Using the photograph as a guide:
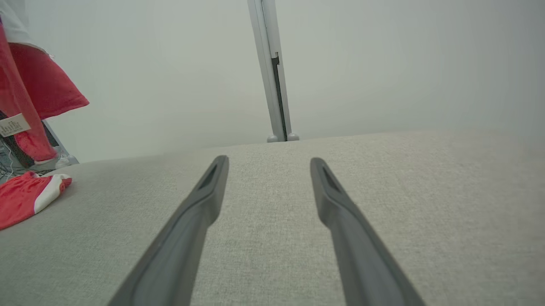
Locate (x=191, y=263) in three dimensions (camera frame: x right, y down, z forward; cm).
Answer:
(-2.4, 3.4, 6.2)

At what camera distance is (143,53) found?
2.056 ft

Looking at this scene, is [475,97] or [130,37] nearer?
[475,97]

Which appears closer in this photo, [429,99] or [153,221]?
[153,221]

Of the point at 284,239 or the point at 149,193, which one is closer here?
the point at 284,239

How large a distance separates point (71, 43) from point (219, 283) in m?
0.892

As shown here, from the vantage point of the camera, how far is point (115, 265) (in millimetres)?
214

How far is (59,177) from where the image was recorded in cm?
36.9

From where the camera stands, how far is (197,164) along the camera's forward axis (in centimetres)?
38.0

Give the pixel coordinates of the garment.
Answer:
[30,89]

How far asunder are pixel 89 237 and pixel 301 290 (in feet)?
0.892

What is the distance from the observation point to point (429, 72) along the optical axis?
53.5 centimetres

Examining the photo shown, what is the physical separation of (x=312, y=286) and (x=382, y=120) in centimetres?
58.3

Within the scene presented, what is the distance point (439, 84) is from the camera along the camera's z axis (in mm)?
546

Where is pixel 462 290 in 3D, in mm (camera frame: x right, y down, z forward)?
(143, 105, 146)

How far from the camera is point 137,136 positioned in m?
0.798

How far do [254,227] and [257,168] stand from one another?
0.115 meters

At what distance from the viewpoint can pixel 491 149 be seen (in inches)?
11.05
